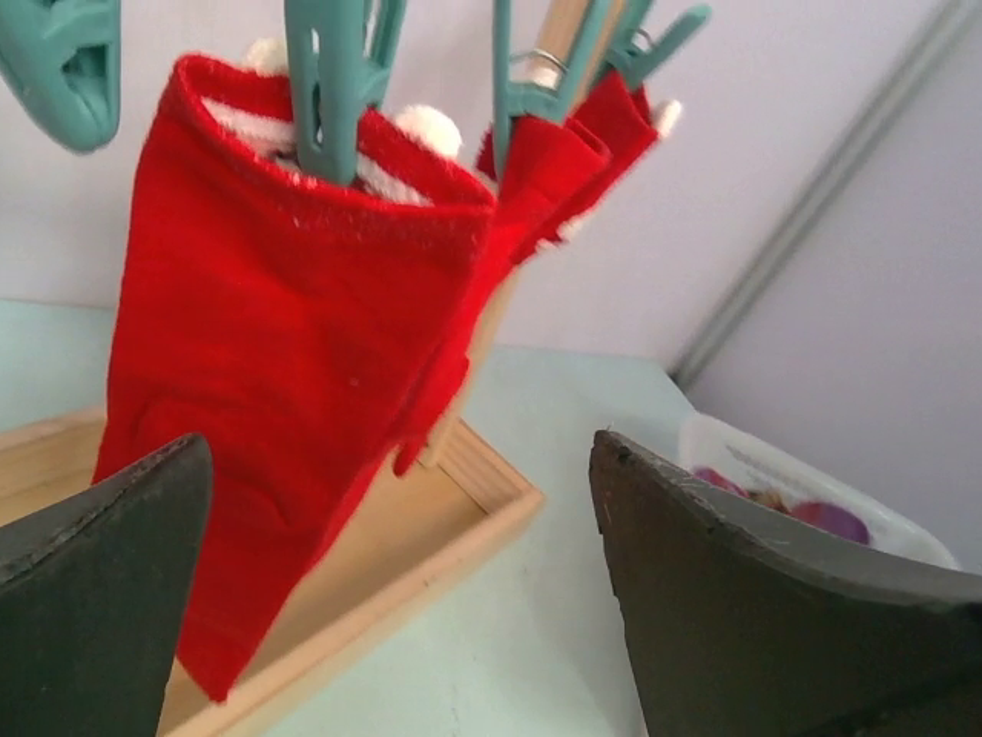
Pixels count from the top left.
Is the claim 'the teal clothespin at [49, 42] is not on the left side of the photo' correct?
No
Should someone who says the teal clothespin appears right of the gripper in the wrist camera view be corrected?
Yes
